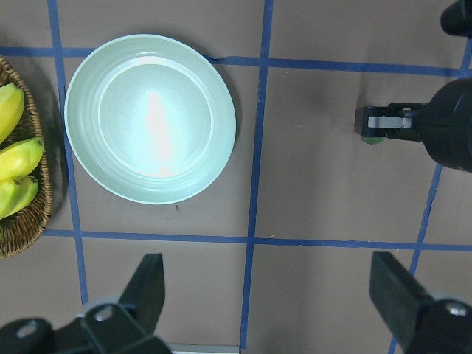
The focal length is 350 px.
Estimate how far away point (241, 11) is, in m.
0.383
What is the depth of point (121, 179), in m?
0.429
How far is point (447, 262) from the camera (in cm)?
50.0
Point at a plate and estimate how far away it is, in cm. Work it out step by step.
Location: (150, 110)
Edges: (65, 119), (234, 119)
Size in the image = 234 - 65 = 169 px
True size ≈ 19.4 cm
Distance from the camera = focal length · true size / size in the image = 350 · 19.4 / 169 = 40.2 cm
